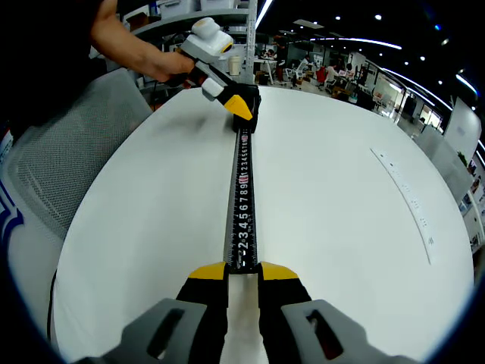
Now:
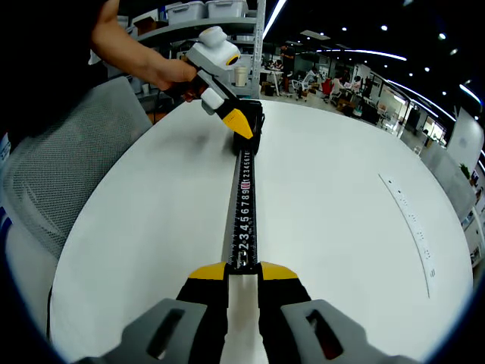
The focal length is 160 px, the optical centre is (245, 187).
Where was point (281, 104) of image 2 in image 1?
[277, 90]
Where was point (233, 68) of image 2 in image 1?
[227, 58]
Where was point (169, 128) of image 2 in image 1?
[168, 115]
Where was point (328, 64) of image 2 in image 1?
[322, 52]
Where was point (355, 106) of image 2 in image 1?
[350, 93]
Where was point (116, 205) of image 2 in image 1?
[121, 186]
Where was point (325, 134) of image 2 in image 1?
[319, 116]
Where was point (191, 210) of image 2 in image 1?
[196, 183]
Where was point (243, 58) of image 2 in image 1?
[236, 48]
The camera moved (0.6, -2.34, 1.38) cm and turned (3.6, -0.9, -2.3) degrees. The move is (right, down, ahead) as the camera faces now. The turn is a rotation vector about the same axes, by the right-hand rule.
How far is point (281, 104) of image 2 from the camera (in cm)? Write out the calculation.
Same point in image 1: (277, 90)
Lens distortion: too large to triangulate
Estimated depth ~ 56.4 cm
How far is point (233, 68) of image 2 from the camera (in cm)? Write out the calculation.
Same point in image 1: (227, 58)
Lens distortion: too large to triangulate
Estimated depth ~ 95.5 cm
